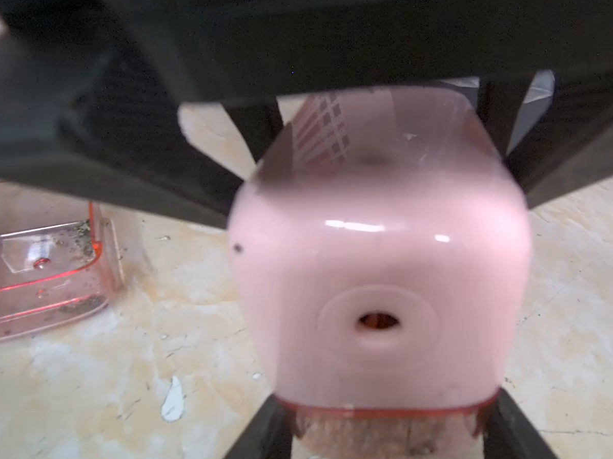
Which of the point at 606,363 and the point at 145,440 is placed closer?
the point at 145,440

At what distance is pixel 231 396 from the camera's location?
16.4 cm

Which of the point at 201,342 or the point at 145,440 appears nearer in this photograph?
the point at 145,440

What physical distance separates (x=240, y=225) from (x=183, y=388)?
0.13 meters

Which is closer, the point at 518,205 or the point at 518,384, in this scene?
the point at 518,205

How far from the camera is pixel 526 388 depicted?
0.17 m

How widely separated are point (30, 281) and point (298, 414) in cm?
16.3

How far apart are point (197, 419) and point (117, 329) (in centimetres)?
5.5

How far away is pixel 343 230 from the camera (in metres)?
0.05

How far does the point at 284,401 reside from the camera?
3.14 inches

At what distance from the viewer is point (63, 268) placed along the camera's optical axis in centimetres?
19.7

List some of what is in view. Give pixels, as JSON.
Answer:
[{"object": "translucent red tray", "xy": [383, 427]}, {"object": "pink pencil sharpener", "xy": [380, 262]}]

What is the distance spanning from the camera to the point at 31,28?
0.05 m

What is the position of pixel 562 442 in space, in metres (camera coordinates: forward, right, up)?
(0.156, 0.133, -0.104)

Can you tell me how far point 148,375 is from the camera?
16.8 centimetres

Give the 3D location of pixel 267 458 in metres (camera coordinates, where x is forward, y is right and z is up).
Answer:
(0.079, -0.007, -0.046)

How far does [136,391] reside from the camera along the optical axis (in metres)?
0.16

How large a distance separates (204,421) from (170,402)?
0.02 m
